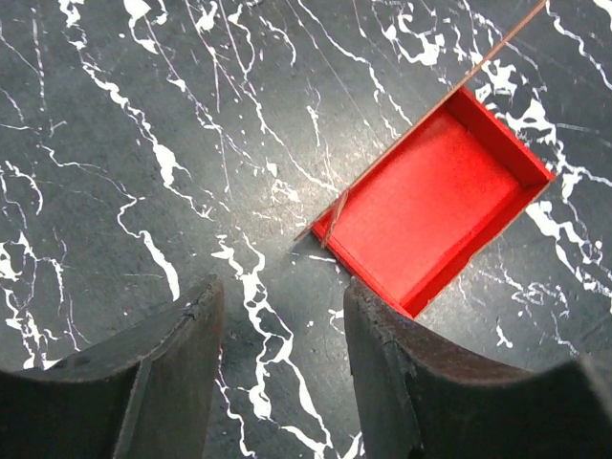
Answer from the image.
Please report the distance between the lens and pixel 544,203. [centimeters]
28.1
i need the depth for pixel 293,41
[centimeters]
27.7
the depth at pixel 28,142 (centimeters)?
25.6
